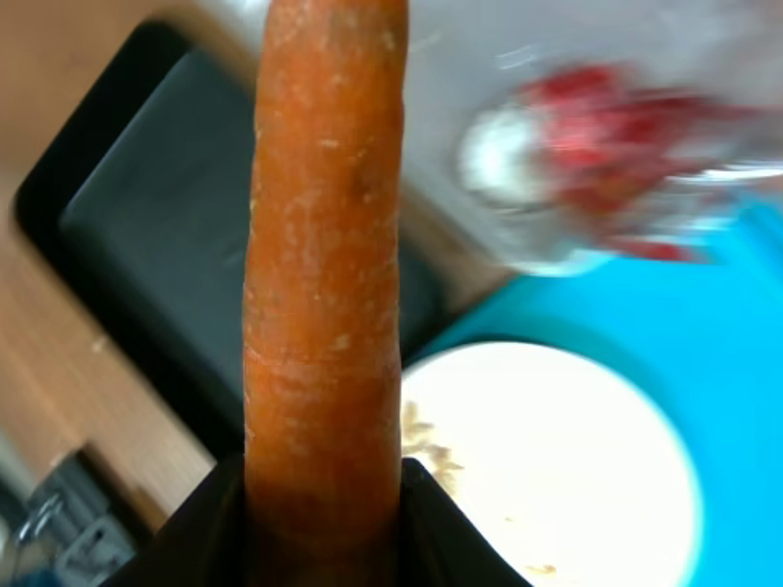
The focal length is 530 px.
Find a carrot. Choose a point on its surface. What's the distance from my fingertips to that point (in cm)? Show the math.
Where the fingertips would meet: pixel (317, 483), depth ≈ 9.5 cm
Carrot: pixel (323, 359), depth ≈ 7.4 cm
Ahead = object depth - fingertip depth = 7.4 - 9.5 = -2.1 cm
Right of the fingertips ≈ 0.1 cm
Down from the fingertips ≈ -2.5 cm
Straight-line distance = √(ahead² + right² + down²) = √((-2.1)² + 0.1² + (-2.5)²) = 3.3 cm
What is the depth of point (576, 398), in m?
0.300
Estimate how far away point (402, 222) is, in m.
0.340
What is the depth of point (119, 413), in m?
0.404
